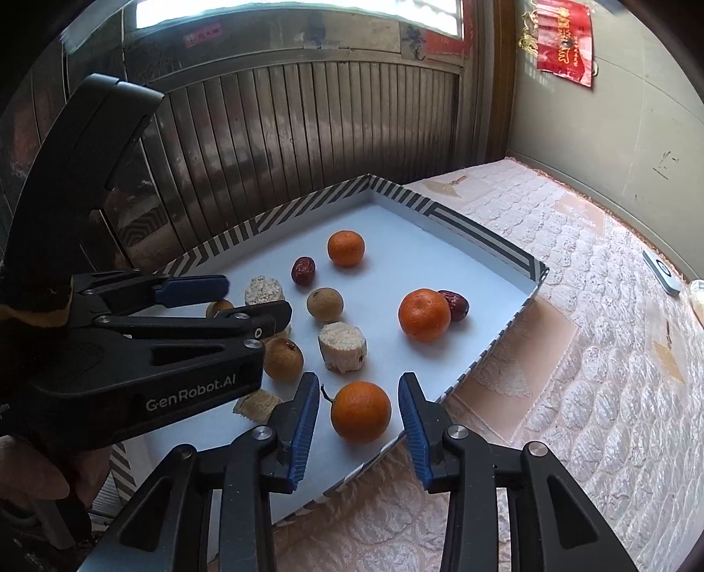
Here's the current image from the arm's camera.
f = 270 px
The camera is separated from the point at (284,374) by fifteen centimetres.
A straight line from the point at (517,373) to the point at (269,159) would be thirty-eight centimetres long.
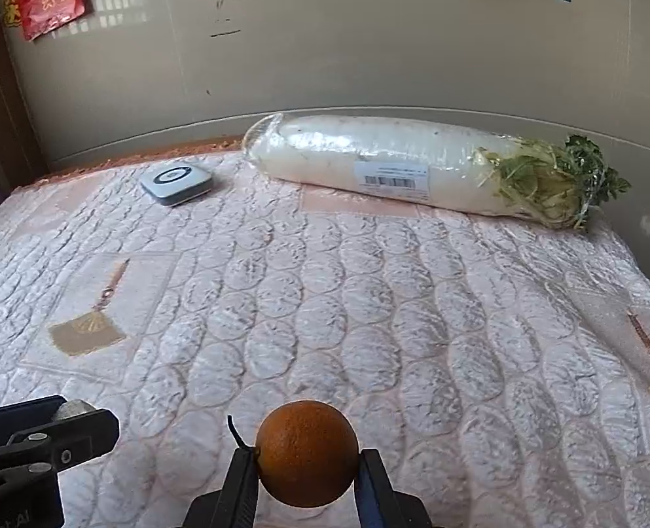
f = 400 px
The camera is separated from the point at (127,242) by thirty-four centimetres.
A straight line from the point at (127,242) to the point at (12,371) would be sixteen centimetres long.
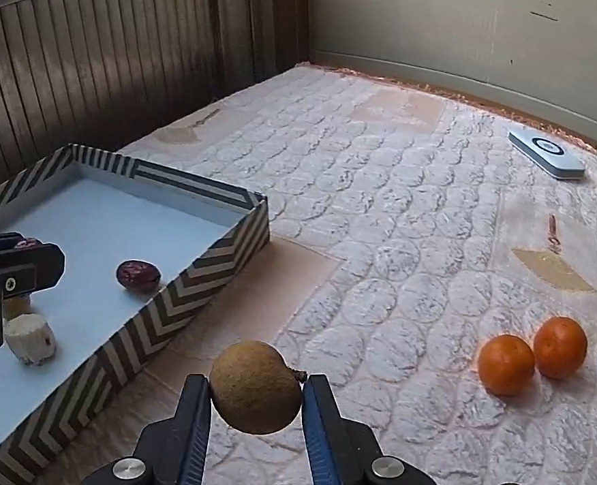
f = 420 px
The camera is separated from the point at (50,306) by twenty-three centimetres.
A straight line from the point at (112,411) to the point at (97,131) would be forty-five centimetres long.
